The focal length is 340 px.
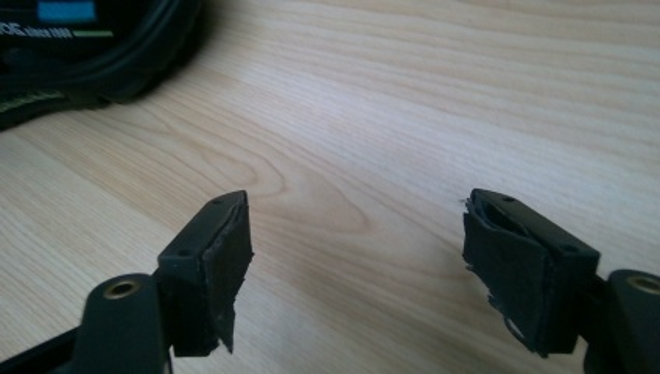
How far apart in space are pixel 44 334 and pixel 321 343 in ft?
0.37

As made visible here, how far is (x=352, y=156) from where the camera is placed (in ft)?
0.44

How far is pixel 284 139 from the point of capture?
0.14m

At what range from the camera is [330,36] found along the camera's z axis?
0.16m

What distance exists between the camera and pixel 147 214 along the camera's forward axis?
14.5 centimetres

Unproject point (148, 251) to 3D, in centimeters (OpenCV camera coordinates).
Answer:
(-7.4, 2.6, 13.7)

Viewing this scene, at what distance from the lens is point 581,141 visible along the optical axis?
0.387ft

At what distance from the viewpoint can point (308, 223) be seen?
12.8cm

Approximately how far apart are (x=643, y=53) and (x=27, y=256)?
265 millimetres

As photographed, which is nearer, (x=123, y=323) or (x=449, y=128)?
(x=123, y=323)

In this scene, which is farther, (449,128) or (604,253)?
(449,128)

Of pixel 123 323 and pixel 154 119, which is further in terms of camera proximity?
pixel 154 119

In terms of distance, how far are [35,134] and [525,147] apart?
236 millimetres

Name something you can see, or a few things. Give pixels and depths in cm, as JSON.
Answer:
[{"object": "black sandal", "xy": [95, 47], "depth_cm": 14.9}]

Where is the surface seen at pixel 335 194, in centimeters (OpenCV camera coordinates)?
(0.2, 0.3, 13.0)

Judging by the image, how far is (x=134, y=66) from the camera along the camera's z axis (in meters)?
0.15

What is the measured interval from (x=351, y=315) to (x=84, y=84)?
0.16 meters

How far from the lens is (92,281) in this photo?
0.451ft
